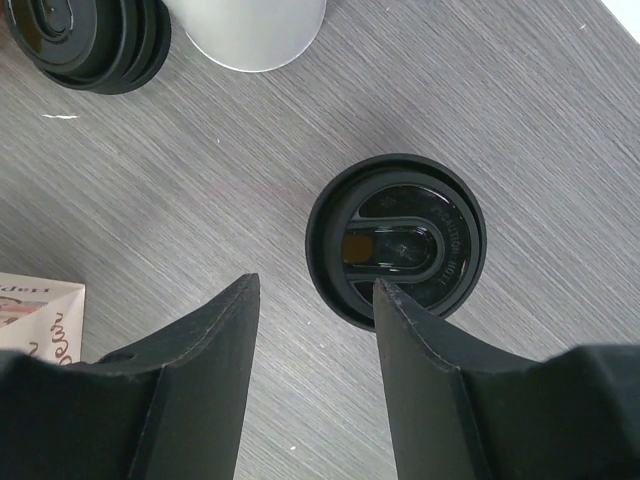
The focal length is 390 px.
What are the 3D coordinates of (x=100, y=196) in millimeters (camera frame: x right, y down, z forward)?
(-163, -32, 287)

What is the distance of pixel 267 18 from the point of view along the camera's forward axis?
20.4 centimetres

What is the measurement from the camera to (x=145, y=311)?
300 millimetres

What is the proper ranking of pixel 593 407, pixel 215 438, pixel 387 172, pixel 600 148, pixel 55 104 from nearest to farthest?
pixel 593 407
pixel 215 438
pixel 387 172
pixel 55 104
pixel 600 148

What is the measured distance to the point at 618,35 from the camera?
28.8cm

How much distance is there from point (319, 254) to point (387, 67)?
17.3 centimetres

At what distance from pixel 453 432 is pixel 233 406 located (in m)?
0.07

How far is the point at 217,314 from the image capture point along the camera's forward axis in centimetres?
10.3

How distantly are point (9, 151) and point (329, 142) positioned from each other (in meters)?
0.23

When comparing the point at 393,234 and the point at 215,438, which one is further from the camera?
the point at 393,234

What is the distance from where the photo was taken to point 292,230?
11.69 inches

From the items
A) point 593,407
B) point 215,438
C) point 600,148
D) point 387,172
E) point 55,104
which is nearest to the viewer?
point 593,407

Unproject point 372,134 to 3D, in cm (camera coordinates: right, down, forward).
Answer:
(3.8, -7.8, 29.0)

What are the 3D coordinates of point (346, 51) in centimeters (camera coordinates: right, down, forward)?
(1.8, -13.6, 28.1)

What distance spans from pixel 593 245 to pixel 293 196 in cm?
24.1

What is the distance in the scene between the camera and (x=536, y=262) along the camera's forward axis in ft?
1.01

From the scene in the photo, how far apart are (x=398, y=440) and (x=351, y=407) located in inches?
9.07

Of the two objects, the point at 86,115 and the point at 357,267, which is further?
the point at 86,115

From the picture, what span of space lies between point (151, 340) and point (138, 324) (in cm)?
24.2

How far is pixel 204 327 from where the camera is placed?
9.3 cm

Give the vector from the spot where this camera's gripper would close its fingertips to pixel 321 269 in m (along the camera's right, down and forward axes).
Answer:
(0.003, -0.004, 0.037)

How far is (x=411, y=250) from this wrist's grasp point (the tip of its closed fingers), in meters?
0.06

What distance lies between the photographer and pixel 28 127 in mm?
278

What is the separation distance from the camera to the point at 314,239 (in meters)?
0.18

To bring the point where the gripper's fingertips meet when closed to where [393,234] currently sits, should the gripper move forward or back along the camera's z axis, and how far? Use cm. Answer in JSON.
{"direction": "forward", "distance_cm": 2.9}

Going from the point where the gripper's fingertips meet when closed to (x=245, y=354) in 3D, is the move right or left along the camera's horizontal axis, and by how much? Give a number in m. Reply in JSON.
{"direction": "left", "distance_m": 0.021}
